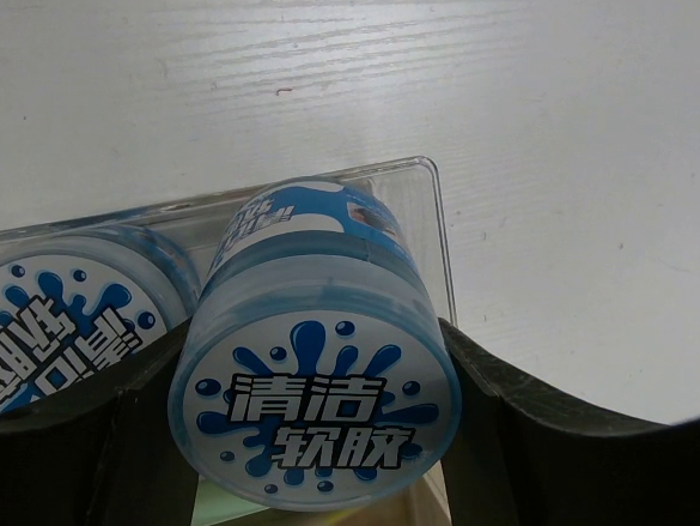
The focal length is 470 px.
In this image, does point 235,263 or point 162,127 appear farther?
point 162,127

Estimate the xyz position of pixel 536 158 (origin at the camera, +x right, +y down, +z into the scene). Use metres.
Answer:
(0.091, -0.051, 0.231)

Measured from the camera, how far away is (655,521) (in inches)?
1.25

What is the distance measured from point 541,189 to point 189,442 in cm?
20.8

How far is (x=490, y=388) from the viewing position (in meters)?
0.087

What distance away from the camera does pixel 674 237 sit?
10.34 inches

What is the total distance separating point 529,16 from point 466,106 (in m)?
0.048

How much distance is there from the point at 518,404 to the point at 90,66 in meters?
0.189

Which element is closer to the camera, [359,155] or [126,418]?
[126,418]

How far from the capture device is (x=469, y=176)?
225mm

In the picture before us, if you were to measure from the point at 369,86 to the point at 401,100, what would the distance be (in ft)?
0.052

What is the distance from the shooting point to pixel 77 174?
18.4 cm

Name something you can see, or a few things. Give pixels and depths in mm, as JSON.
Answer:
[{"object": "round roll", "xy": [312, 412], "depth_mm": 96}]

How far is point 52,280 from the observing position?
12.0 centimetres

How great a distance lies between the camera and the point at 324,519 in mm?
210

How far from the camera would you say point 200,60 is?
185 millimetres

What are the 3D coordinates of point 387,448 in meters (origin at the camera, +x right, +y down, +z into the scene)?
(0.008, 0.041, 0.102)

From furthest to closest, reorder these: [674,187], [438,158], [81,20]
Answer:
[674,187] → [438,158] → [81,20]
